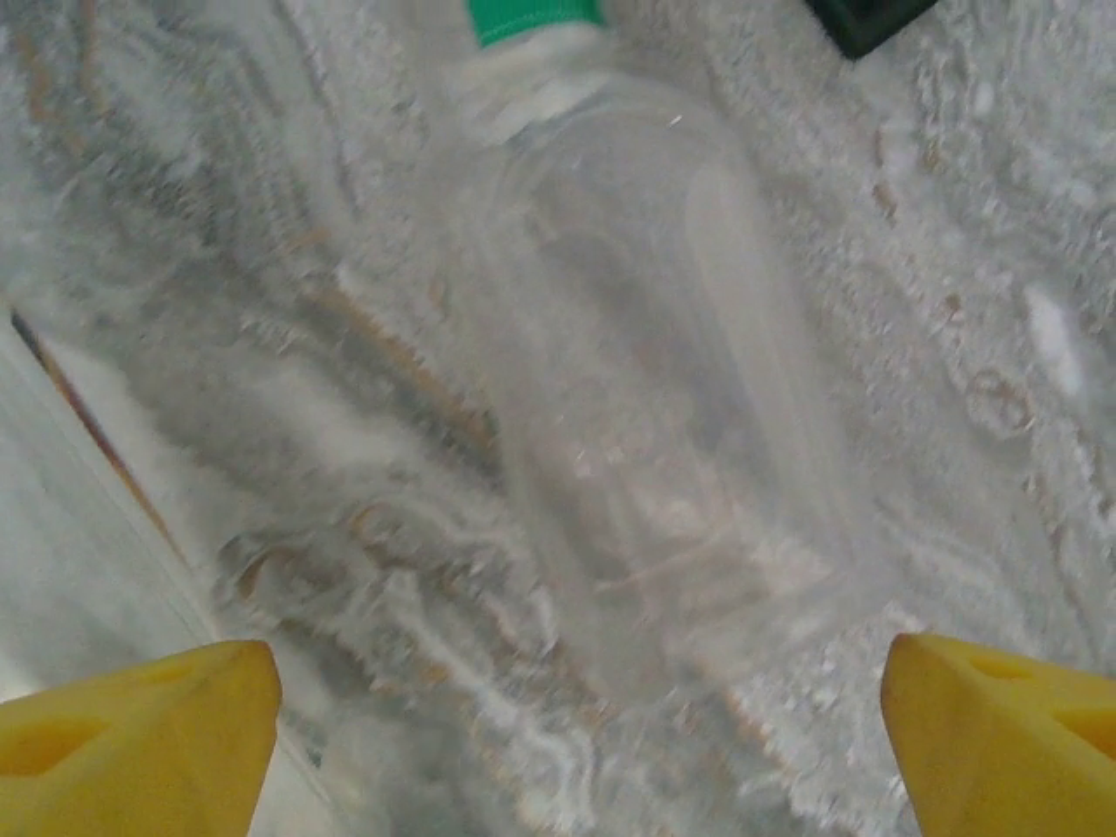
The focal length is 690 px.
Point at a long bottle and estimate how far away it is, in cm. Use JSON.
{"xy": [687, 497], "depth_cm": 16.8}
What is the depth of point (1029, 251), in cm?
19.1
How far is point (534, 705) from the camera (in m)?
0.159
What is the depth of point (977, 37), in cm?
19.1
